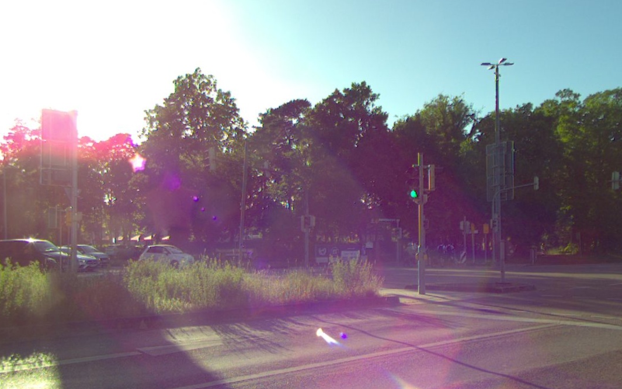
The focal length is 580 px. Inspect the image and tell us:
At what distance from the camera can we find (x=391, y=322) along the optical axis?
9.38 m

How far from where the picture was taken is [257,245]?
221ft

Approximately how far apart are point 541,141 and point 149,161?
41982 millimetres

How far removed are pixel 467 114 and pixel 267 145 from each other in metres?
23.5

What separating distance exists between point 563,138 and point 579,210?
920cm

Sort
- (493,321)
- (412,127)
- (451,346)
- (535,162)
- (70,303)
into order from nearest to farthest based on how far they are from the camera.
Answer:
(451,346) < (70,303) < (493,321) < (412,127) < (535,162)

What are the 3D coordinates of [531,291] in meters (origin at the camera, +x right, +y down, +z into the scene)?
(5.58, 2.41, 15.56)

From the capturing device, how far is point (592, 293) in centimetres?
1511

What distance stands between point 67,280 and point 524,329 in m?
7.03

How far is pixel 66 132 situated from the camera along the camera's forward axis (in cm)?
2592

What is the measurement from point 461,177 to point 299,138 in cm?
1726

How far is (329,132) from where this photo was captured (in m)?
64.4

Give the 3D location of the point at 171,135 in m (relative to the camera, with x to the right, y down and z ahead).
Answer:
(-13.84, -5.68, 56.03)

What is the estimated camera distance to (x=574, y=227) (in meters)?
69.6

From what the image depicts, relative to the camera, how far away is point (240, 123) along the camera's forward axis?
59.8m

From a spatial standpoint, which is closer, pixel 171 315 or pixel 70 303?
pixel 70 303

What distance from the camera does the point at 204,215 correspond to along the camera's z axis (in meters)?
55.3

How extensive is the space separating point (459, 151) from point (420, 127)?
468 centimetres

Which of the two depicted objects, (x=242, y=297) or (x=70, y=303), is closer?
(x=70, y=303)

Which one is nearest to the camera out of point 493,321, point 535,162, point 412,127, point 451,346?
point 451,346

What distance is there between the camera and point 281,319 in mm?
9437

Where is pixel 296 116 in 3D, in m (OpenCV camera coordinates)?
(-2.13, -9.86, 77.49)

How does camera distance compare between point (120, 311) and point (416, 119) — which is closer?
point (120, 311)
